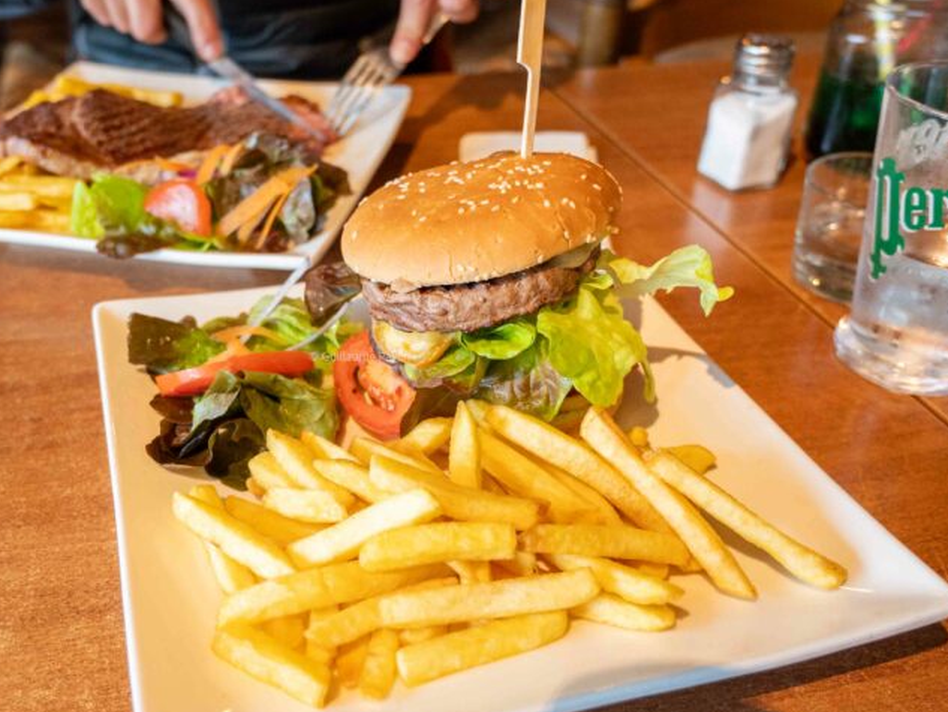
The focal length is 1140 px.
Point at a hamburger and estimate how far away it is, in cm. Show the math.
Location: (491, 291)
Edge pixels: (313, 315), (706, 254)
Size in the image = sqrt((706 - 313)^2 + (315 - 254)^2) = 398 px
Real size ≈ 14.5 cm
Distance from the camera = focal length * real size / size in the image = 1140 * 14.5 / 398 = 41.5 cm
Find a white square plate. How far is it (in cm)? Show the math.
Location: (499, 694)
Edge pixels: (125, 627), (947, 585)
Size in the image = sqrt((947 - 125)^2 + (627 - 585)^2) = 823 px
Real size ≈ 24.2 cm
Distance from the camera = focal length * real size / size in the image = 1140 * 24.2 / 823 = 33.5 cm
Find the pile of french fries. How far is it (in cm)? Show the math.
Location: (463, 549)
Edge pixels: (214, 571), (834, 562)
Size in the image = sqrt((834 - 214)^2 + (571 - 562)^2) = 620 px
Real size ≈ 18.8 cm
Distance from the camera = focal length * real size / size in the image = 1140 * 18.8 / 620 = 34.6 cm
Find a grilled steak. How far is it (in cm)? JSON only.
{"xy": [140, 131], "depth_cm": 62.1}
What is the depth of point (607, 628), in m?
0.342
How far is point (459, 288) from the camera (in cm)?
41.1
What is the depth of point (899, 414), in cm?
44.5
